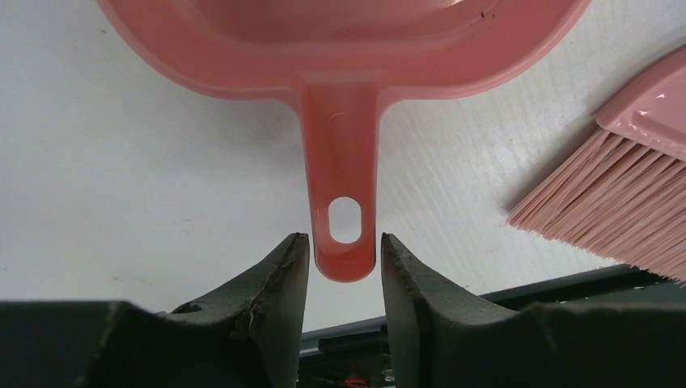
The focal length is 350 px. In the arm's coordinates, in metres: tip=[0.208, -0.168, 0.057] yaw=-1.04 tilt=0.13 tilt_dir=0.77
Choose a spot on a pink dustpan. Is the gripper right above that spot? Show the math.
Pink dustpan: pixel (339, 56)
Where the gripper would land: (344, 240)
Error right in the image ≈ -0.002 m
Error up in the image ≈ 0.067 m
Image right, in the arm's axes = (cos(yaw), sin(yaw)) = (cos(-1.04), sin(-1.04)) = (0.506, -0.862)
Image up, in the arm's axes = (-sin(yaw), cos(yaw)) = (0.862, 0.506)
Move = error right × image right + error up × image up = -0.002 × (0.506, -0.862) + 0.067 × (0.862, 0.506) = (0.057, 0.036) m
New position = tip + move = (0.208, -0.168) + (0.057, 0.036) = (0.265, -0.132) m
Distance to move = √(0.057² + 0.036²) = 0.067 m
Lined up (within 0.02 m)? 0.067 ≥ 0.02, so no
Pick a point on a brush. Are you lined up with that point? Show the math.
Brush: pixel (606, 206)
Where the gripper would land: (344, 240)
Error right in the image ≈ 0.125 m
Error up in the image ≈ -0.003 m
Image right, in the arm's axes = (cos(yaw), sin(yaw)) = (cos(-1.04), sin(-1.04)) = (0.506, -0.862)
Image up, in the arm's axes = (-sin(yaw), cos(yaw)) = (0.862, 0.506)
Move = error right × image right + error up × image up = 0.125 × (0.506, -0.862) + (-0.003) × (0.862, 0.506) = (0.061, -0.109) m
New position = tip + move = (0.208, -0.168) + (0.061, -0.109) = (0.269, -0.277) m
Distance to move = √(0.061² + (-0.109)²) = 0.125 m
Lined up (within 0.02 m)? 0.125 ≥ 0.02, so no
